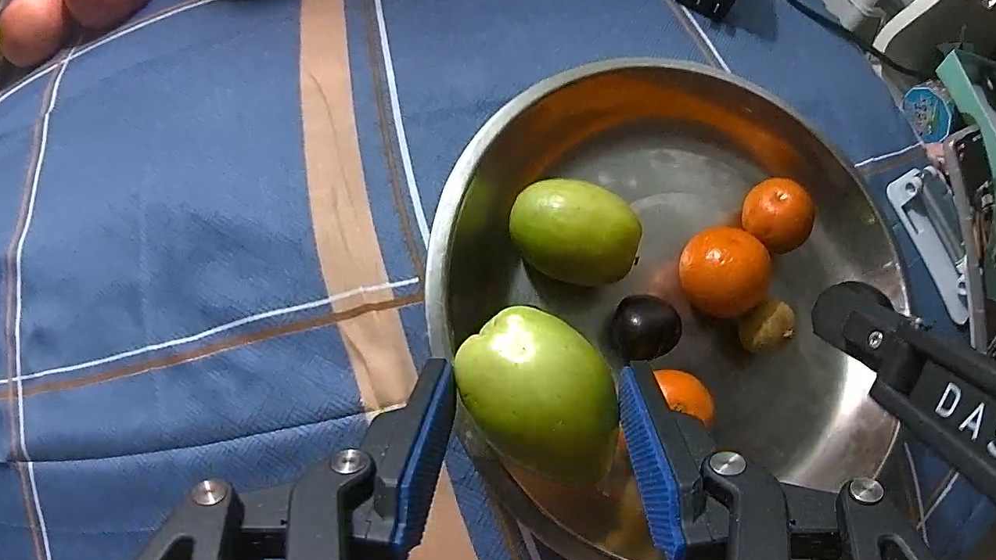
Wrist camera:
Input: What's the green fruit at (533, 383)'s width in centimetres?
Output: 3.5 cm
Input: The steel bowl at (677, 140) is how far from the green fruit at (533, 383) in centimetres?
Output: 16.9 cm
